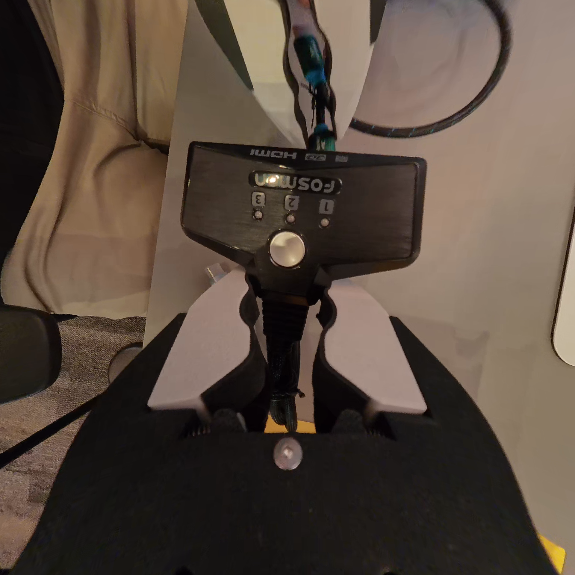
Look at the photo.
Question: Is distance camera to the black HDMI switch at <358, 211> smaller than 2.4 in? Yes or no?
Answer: no

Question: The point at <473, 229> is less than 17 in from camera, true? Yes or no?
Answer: yes

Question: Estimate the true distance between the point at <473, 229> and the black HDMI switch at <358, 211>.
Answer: Close to 8.7 in.

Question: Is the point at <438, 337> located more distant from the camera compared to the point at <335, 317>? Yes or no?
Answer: yes

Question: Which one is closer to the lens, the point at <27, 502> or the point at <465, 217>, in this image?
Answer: The point at <465, 217> is closer.

